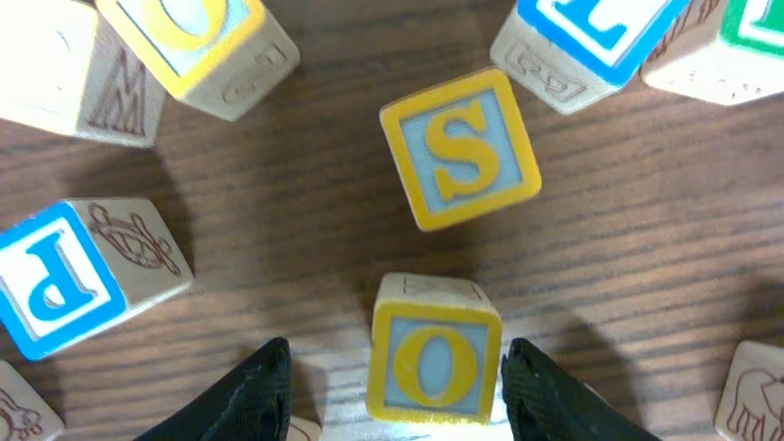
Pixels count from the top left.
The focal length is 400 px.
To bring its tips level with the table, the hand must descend 0.03 m.
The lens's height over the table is 0.12 m.
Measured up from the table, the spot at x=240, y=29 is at 0.03 m.
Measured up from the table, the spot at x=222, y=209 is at 0.00 m.
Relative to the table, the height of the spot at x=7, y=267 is 0.03 m.
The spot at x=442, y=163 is 0.03 m above the table.
